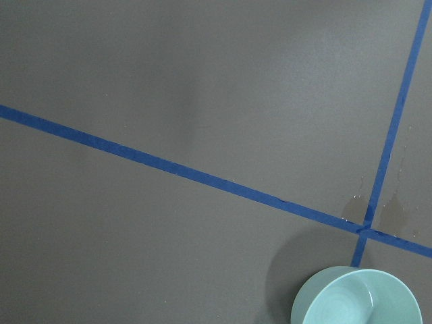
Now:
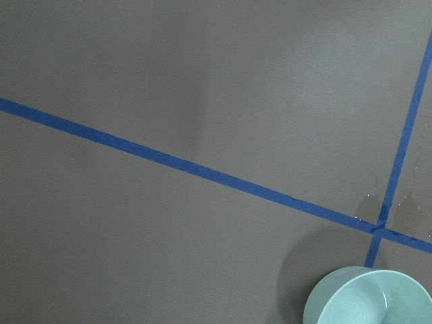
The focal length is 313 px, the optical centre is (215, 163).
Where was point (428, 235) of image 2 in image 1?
[413, 235]
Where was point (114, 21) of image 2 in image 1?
[105, 28]
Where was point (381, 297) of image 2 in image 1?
[367, 296]
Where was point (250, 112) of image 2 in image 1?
[238, 116]
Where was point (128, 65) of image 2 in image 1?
[119, 71]
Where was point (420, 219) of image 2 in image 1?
[405, 219]
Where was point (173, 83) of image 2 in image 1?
[163, 88]
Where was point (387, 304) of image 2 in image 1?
[372, 303]
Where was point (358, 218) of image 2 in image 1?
[345, 219]
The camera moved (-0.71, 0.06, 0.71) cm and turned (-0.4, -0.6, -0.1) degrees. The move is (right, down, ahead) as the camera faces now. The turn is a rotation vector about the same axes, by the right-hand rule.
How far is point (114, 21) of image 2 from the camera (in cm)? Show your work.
Match in image 1: (105, 28)
Lens distortion: small
Corrected for the turn = (105, 28) rotated by (0.4, 0.6, 0.1) degrees = (109, 26)
Shift in x = 109 − 114 = -5 px, too small to triangulate
Depth ≈ 26.9 cm
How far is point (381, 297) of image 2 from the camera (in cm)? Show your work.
Match in image 1: (367, 296)
Lens distortion: small
Corrected for the turn = (367, 296) rotated by (0.4, 0.6, 0.1) degrees = (370, 294)
Shift in x = 370 − 381 = -11 px
Pixels from centre = 370 − 215 = 155 px
Depth = (focal length × move right − pixels from centre × move ahead) ÷ shift = (313 × (-0.71) − 155 × 0.71) ÷ (-11) = (-222.23 − 110.05) ÷ (-11) = -332.28 ÷ (-11) = 30.2 cm
